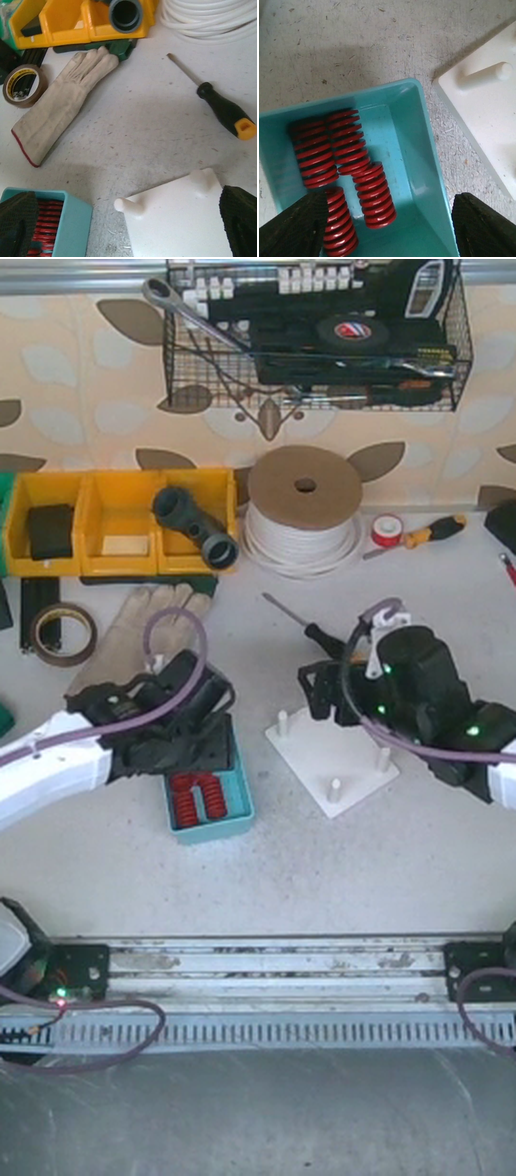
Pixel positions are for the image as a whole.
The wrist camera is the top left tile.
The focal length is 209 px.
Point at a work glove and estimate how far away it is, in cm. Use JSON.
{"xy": [66, 102], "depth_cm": 36.9}
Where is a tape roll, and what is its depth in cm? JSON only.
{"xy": [23, 86], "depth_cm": 47.1}
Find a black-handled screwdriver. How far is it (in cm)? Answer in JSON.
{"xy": [223, 110], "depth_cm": 25.8}
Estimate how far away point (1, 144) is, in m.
0.43
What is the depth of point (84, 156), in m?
0.34
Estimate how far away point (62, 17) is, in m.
0.49
